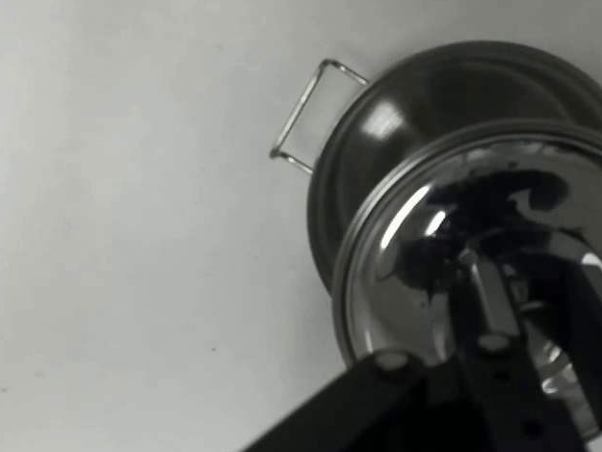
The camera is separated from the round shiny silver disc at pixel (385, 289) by 176 mm.
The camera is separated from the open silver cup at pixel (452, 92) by 206 mm.
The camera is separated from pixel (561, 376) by 152 mm.
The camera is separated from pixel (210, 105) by 235 mm.
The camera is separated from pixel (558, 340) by 156 mm.
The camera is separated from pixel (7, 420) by 278 mm.
